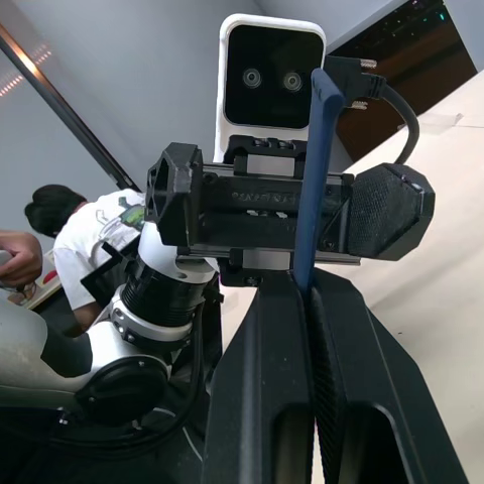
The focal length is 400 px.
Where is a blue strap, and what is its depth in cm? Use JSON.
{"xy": [314, 171], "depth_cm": 7.7}
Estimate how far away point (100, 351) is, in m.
0.294
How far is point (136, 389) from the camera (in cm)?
29.9
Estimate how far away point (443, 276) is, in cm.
30.7
